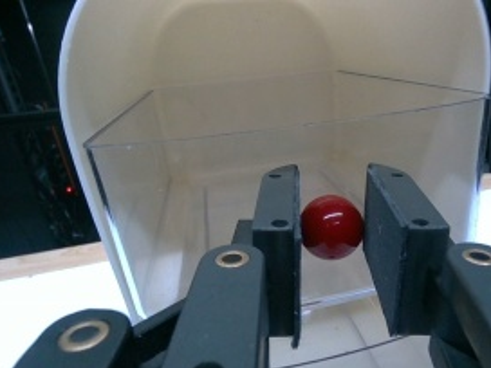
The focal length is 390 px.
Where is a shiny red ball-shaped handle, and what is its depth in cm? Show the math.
Location: (331, 226)
Edge pixels: (332, 195), (332, 258)
Apparent size = 258 - 195 = 63 px
Real size: about 1.6 cm
Distance = focal length * real size / apparent size = 390 * 1.6 / 63 = 9.9 cm
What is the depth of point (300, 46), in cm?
25.4
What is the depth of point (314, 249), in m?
0.100
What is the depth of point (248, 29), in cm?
24.5
